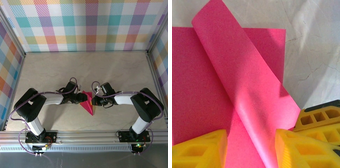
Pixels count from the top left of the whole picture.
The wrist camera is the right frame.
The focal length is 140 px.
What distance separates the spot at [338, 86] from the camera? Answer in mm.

I'd estimate 269 mm.

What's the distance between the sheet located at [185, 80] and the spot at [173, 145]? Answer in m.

Around 0.034 m, point to point.

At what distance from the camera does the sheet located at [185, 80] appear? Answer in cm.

Close to 6.8 cm.

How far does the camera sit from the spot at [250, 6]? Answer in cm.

Close to 9.0 cm.

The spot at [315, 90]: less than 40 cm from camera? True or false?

True.

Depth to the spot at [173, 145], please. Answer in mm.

I'd estimate 68 mm.

